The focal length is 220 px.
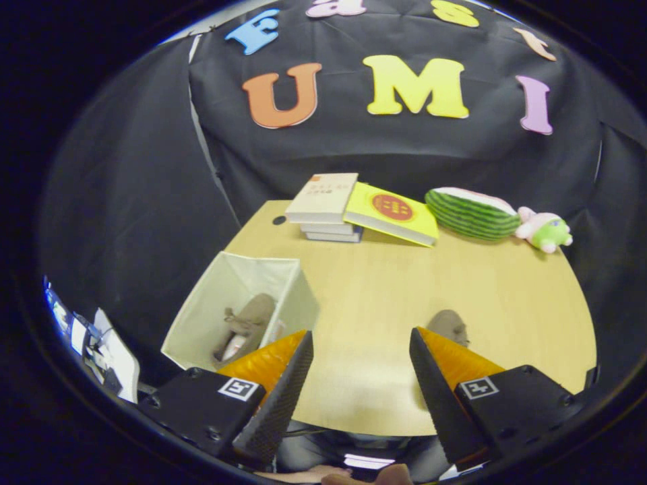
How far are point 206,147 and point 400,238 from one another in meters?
1.039

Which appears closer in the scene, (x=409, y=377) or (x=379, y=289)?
(x=409, y=377)

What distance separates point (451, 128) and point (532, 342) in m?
0.768

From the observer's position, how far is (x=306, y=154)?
2.701 feet

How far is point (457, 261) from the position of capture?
1.598 feet

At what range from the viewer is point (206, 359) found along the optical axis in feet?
1.149

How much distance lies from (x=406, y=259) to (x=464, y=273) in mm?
158

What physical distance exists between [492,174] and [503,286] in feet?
1.748

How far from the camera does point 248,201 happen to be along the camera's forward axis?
3.653 feet

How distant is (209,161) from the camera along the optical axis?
0.958 m

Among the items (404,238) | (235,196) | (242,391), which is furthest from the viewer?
(235,196)

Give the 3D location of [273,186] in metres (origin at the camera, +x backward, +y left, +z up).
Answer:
(-0.985, 0.237, 0.298)

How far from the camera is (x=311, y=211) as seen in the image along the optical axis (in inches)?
23.41

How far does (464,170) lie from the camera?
2.154ft

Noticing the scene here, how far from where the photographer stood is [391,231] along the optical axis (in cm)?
56.2

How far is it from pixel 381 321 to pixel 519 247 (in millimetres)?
481

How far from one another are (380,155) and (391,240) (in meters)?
0.381

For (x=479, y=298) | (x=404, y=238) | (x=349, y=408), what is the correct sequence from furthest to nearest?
(x=404, y=238) → (x=479, y=298) → (x=349, y=408)

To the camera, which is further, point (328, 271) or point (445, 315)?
point (328, 271)

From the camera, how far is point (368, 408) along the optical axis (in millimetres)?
272

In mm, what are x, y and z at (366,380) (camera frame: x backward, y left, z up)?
(-322, -66, -287)

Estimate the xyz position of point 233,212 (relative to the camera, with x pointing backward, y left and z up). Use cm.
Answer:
(-117.5, 51.6, 19.5)

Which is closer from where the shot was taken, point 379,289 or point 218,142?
point 379,289
